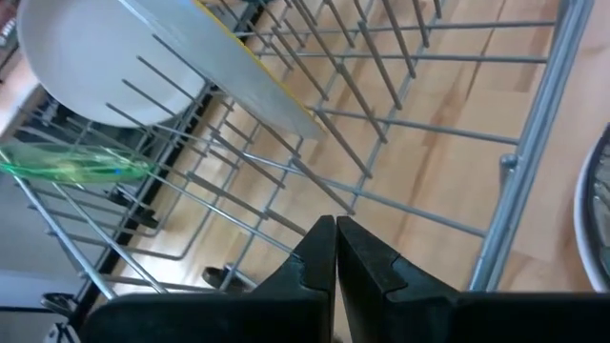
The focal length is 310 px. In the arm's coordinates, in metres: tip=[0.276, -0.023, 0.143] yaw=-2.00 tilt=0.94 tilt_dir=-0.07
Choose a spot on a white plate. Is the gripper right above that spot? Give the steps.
White plate: at (86, 38)
Going straight down, the gripper lands at: (414, 290)
Offset right in the image ≈ -0.300 m
Offset up in the image ≈ 0.280 m
Image right, in the arm's axes = (cos(yaw), sin(yaw)) = (cos(-2.00), sin(-2.00)) = (-0.416, -0.909)
Image up, in the arm's axes = (-sin(yaw), cos(yaw)) = (0.909, -0.416)
Move = offset right · image right + offset up · image up = -0.300 · (-0.416, -0.909) + 0.280 · (0.909, -0.416) = (0.379, 0.156) m
Goal = tip + move = (0.276, -0.023) + (0.379, 0.156) = (0.655, 0.133) m
Distance to move = √(0.379² + 0.156²) = 0.410 m
Lined up (within 0.02 m)? 0.410 ≥ 0.02, so no
